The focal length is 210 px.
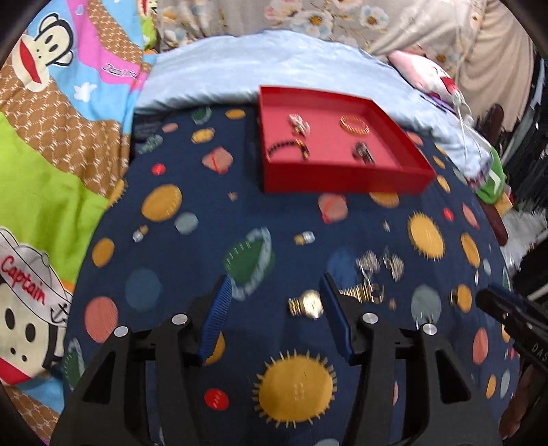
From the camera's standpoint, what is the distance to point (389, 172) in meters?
0.223

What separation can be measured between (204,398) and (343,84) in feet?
2.084

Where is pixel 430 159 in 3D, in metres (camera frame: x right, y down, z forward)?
(0.337, -0.138, 0.348)

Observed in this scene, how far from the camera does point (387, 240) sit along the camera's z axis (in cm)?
21.8

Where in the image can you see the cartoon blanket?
(33, 288)

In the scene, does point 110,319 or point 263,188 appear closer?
point 110,319

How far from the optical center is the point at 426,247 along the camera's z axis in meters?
0.215

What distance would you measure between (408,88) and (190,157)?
0.932 metres

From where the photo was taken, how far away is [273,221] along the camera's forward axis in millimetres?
222

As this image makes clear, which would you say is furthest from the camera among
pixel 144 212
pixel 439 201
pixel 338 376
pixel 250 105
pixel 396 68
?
pixel 396 68

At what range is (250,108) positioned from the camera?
372mm

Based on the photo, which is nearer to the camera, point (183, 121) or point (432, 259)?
point (432, 259)

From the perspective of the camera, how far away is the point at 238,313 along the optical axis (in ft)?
0.544

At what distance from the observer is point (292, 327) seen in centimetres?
16.3

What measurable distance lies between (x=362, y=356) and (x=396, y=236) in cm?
19.9

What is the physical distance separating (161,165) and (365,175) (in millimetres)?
273

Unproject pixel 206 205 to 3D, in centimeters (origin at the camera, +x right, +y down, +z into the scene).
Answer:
(-7.6, -2.0, 22.8)

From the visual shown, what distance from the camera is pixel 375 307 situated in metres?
0.174
